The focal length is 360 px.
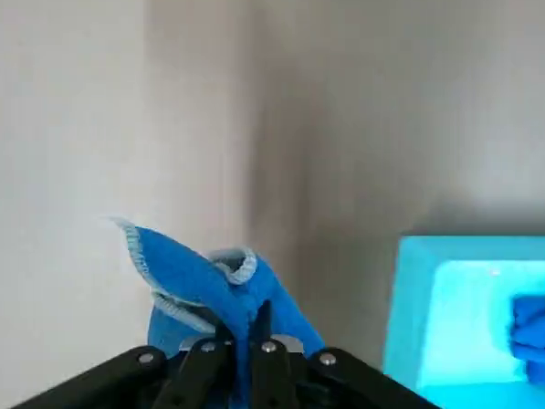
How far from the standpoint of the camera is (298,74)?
0.377 meters

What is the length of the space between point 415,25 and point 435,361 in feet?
1.373

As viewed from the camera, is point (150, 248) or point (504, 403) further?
point (504, 403)

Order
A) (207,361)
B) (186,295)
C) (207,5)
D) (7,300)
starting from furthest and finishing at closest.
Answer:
(7,300)
(207,5)
(186,295)
(207,361)

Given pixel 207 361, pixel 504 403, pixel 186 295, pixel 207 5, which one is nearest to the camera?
pixel 207 361

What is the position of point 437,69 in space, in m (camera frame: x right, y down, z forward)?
(0.182, -0.149, 0.391)

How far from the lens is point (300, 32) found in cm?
36.7

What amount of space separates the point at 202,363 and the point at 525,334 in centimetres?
52.0

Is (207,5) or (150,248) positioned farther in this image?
(207,5)

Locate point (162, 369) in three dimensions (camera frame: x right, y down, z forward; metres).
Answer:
(-0.032, 0.048, 0.103)

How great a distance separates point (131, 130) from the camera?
372mm

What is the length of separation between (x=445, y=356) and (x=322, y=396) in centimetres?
45.8

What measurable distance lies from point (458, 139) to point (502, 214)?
4.65 inches

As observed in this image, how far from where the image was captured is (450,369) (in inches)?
18.90

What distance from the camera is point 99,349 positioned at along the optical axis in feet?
1.402

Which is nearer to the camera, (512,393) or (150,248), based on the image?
(150,248)

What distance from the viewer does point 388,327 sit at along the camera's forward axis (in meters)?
0.454

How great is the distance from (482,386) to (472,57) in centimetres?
42.7

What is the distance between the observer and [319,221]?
41.9 cm

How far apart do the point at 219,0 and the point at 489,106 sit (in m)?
0.321

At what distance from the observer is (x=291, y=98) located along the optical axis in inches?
15.03

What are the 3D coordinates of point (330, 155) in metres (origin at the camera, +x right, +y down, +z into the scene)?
(0.066, -0.055, 0.402)

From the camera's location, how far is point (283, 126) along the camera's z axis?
0.388 metres
